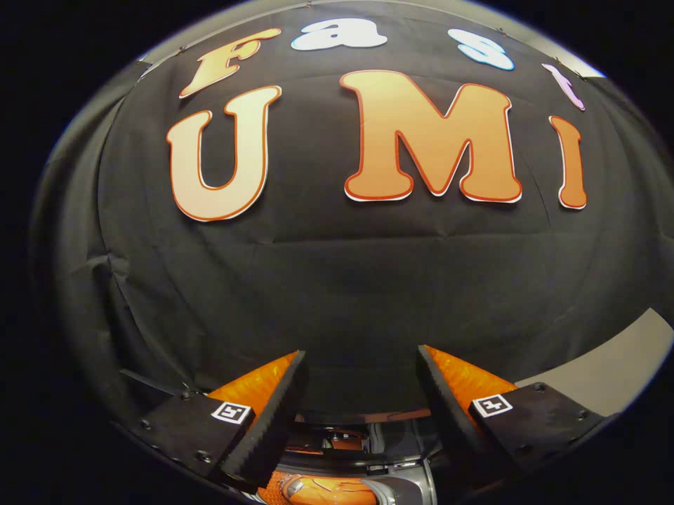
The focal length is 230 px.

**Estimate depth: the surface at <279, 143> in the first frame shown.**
Estimated at 14.8 inches.

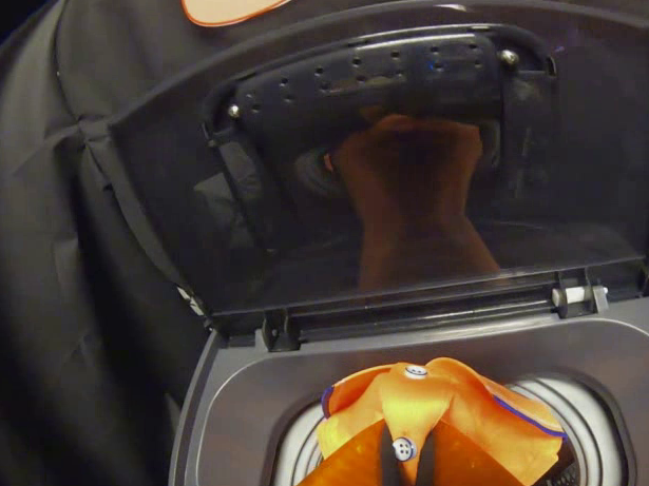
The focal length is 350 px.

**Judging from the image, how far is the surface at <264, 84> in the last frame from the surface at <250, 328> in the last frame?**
Close to 8.2 inches.

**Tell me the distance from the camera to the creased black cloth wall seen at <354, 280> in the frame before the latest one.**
About 17.4 inches.

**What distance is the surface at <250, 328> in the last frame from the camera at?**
I'd say 10.8 inches.

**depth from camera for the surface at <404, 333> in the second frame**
8.5 inches or so.

